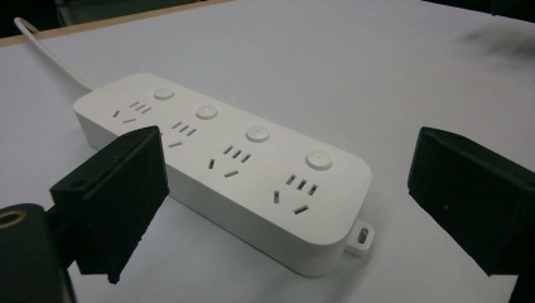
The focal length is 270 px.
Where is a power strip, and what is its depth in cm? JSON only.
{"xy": [278, 186], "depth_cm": 14.4}
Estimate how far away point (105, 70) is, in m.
0.295
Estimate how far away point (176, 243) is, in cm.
15.2
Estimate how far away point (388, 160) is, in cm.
20.8
